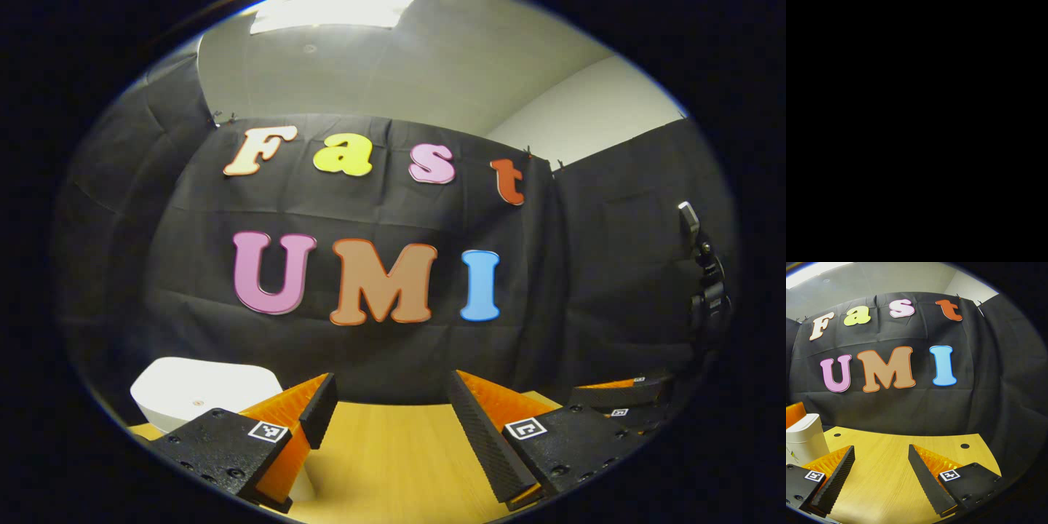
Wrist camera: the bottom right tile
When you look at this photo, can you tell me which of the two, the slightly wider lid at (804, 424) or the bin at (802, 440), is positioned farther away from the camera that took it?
The slightly wider lid.

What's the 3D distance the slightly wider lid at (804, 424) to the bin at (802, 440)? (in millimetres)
59 millimetres.

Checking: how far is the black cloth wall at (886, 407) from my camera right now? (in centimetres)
78.8 centimetres.

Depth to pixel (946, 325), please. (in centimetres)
73.8 centimetres.

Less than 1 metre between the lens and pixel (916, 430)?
Yes.

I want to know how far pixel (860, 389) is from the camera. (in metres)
0.763 metres.

